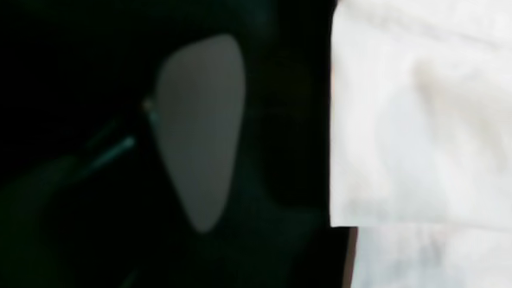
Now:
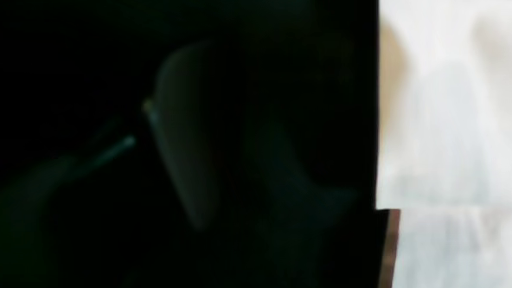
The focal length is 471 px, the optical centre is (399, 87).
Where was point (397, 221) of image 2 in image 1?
[355, 239]
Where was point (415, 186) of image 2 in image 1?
[363, 206]
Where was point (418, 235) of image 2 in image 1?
[372, 252]
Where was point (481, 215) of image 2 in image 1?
[427, 232]
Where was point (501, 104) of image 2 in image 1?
[440, 132]
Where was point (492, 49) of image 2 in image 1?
[431, 85]
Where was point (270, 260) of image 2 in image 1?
[239, 280]
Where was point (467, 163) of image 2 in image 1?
[412, 185]
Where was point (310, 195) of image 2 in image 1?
[275, 218]
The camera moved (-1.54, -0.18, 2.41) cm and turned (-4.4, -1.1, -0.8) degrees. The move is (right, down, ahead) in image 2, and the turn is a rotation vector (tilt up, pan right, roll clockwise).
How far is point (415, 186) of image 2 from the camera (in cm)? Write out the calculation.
Match in image 1: (363, 206)
Lens distortion: small
Without the rotation = (363, 206) rotated by (4.4, 1.1, 0.8) degrees = (371, 168)
Disparity in x = 371 - 415 = -44 px
Pixels from centre = 371 - 399 = -28 px
Depth = (focal length * move right - pixels from centre * move ahead) / disparity = (471 * (-1.54) - (-28) * 2.41) / (-44) = (-725.34 - (-67.48)) / (-44) = -657.86 / (-44) = 15.0 cm
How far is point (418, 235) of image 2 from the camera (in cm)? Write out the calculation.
Match in image 1: (372, 252)
Lens distortion: small
Without the rotation = (372, 252) rotated by (4.4, 1.1, 0.8) degrees = (380, 212)
Disparity in x = 380 - 418 = -38 px
Pixels from centre = 380 - 399 = -19 px
Depth = (focal length * move right - pixels from centre * move ahead) / disparity = (471 * (-1.54) - (-19) * 2.41) / (-38) = (-725.34 - (-45.79)) / (-38) = -679.55 / (-38) = 17.9 cm
